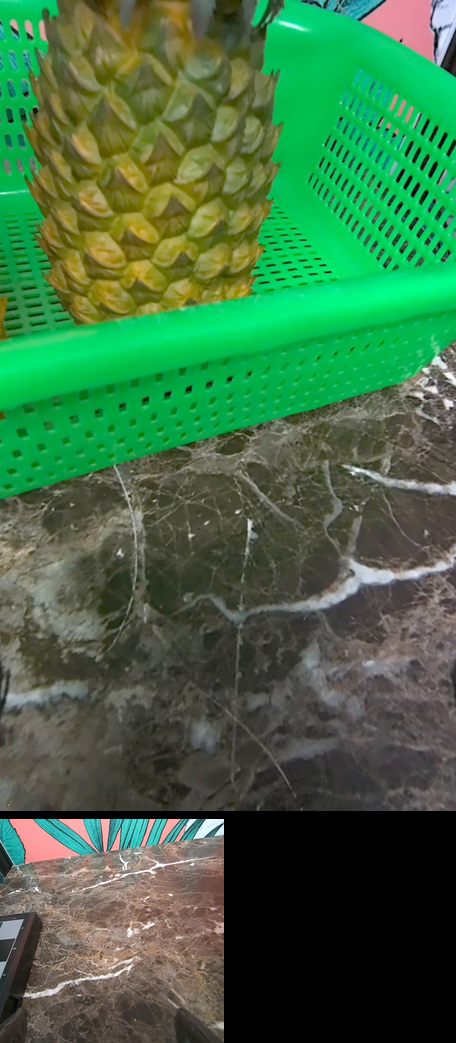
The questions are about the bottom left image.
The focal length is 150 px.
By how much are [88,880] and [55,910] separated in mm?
92

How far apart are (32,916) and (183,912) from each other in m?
0.22

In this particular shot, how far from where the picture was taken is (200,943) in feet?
0.64

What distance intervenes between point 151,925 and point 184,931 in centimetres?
4.2

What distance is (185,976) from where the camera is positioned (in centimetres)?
17.0

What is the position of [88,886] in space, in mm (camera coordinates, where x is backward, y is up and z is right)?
(-286, 82, -47)

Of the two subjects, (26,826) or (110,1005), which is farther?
(26,826)

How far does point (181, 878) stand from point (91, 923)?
0.18 m

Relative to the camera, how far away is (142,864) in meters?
0.31

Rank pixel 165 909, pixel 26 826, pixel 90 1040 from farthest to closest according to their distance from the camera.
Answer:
pixel 26 826
pixel 165 909
pixel 90 1040

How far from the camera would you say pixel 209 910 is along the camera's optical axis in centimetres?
22.5

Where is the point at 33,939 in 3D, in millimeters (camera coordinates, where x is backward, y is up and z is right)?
(-200, -11, -111)

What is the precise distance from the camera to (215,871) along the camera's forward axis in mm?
278

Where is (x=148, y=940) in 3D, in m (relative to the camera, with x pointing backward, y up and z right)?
(-0.201, -0.012, 0.047)

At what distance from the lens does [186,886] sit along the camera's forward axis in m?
0.26

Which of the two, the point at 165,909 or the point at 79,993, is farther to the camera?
the point at 165,909

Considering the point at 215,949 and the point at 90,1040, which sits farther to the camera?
the point at 215,949

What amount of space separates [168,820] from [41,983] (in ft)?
1.37

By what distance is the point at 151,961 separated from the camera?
0.18 metres

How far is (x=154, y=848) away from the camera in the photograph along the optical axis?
0.35 m

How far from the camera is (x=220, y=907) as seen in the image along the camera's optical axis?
0.23 meters

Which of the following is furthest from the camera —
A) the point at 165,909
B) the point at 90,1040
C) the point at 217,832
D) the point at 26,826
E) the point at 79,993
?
the point at 217,832

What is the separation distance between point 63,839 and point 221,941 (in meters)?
0.39
